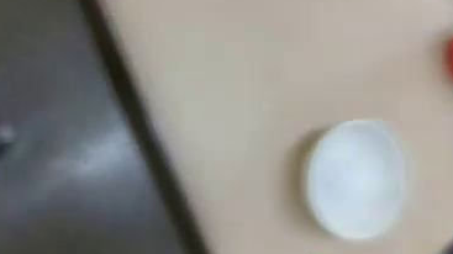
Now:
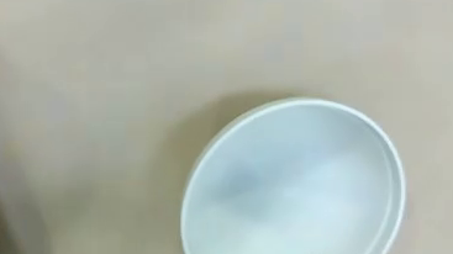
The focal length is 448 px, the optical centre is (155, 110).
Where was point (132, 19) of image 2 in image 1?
[232, 83]
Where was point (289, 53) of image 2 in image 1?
[301, 92]
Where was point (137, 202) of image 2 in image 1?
[246, 179]
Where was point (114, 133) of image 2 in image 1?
[231, 142]
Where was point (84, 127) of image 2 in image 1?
[218, 140]
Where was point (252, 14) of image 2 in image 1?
[282, 75]
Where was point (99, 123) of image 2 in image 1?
[224, 137]
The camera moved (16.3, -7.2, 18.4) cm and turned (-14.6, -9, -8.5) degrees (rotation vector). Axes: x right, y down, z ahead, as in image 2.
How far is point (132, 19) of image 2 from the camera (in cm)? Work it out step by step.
Same point in image 1: (232, 83)
Lens distortion: small
Without the rotation = (232, 83) rotated by (14.6, 9, 8.5) degrees = (325, -21)
Parallax in x = 325 - 132 = 193 px
Pixels from centre = 325 - 155 = 170 px
Depth = (focal length × move right - pixels from centre × move ahead) / parallax = (448 × 16.3 - 170 × 18.4) / 193 = (7302.4 - 3128) / 193 = 4174.4 / 193 = 21.6 cm
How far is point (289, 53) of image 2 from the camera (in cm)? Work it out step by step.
Same point in image 1: (301, 92)
Lens distortion: too large to triangulate
Estimated depth ≈ 22.9 cm
